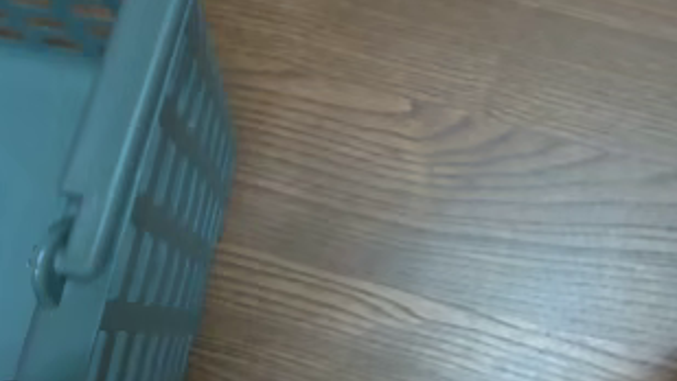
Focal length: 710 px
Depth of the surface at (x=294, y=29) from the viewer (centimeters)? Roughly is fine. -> It's 49 centimeters away.
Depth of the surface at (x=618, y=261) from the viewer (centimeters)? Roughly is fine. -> It's 44 centimeters away.
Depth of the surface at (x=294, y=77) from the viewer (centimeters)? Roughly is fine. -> It's 48 centimeters away.
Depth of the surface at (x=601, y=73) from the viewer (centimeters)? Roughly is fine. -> It's 47 centimeters away.
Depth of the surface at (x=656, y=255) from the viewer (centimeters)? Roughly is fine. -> It's 44 centimeters away.
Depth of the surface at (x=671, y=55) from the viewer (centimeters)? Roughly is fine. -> It's 47 centimeters away.
